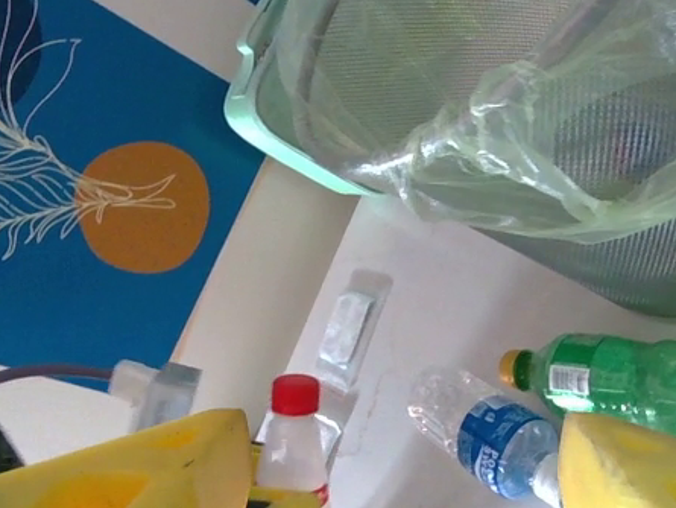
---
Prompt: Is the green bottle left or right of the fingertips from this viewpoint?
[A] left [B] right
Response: B

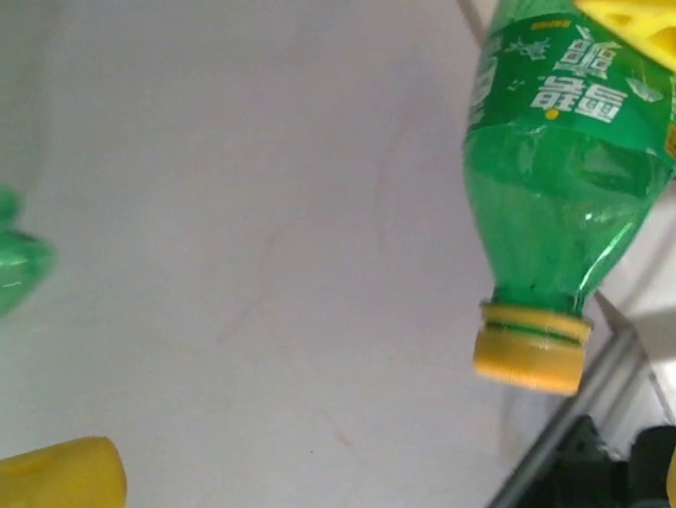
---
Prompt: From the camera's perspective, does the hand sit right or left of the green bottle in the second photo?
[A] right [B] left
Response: B

